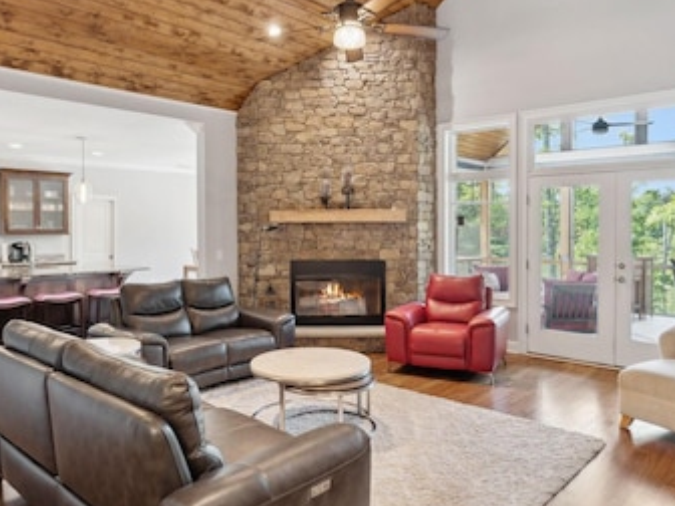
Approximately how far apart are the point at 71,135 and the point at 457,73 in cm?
538

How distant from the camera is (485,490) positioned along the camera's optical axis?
3.07 m

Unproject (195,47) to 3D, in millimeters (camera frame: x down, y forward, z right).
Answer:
(-2101, 5904, -1436)

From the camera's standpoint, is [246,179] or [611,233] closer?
[611,233]

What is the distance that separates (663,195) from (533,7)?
2378 mm

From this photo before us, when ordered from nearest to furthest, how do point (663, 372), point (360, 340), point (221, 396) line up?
point (663, 372) < point (221, 396) < point (360, 340)

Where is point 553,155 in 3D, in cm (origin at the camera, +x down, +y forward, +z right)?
(-103, 602, 228)

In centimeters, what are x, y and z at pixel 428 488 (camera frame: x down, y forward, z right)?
(126, 310, 49)

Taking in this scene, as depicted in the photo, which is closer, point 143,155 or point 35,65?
point 35,65

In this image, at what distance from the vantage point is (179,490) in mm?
1840

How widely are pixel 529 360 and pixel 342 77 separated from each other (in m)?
3.80

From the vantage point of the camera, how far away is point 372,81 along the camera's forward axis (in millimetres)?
6685

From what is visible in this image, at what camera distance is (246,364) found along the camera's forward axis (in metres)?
5.26

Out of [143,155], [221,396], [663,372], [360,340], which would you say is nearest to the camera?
[663,372]

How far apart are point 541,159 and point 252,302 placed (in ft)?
12.1

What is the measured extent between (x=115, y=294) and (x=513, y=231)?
5.05 meters

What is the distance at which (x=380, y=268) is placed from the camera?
22.0ft

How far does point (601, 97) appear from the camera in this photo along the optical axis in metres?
5.59

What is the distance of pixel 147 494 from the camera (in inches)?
75.2

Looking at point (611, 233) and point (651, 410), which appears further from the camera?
point (611, 233)

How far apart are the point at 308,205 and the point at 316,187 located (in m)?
0.23

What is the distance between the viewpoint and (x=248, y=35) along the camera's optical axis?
6.00m

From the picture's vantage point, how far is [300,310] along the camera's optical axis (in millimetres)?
6826
